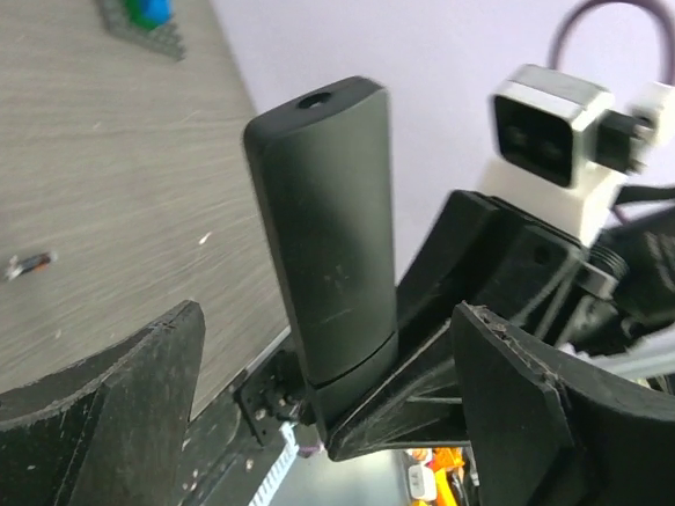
The camera sees the point at (596, 475) at a depth of 7.0cm.
In camera coordinates, the point at (351, 173) has a depth of 12.1cm.
The estimated depth of the point at (406, 246) from the camera is 84.3cm.
Comparing the point at (316, 332) and the point at (622, 437), the smaller distance from the camera belongs to the point at (622, 437).
distance from the point at (596, 475) to the point at (622, 437) is roughly 1.0cm
The depth gap between the point at (90, 251) and the farther point at (397, 490) is 41.7cm.
The segment joining the point at (406, 246) and the point at (316, 332) has a length of 70.4cm.
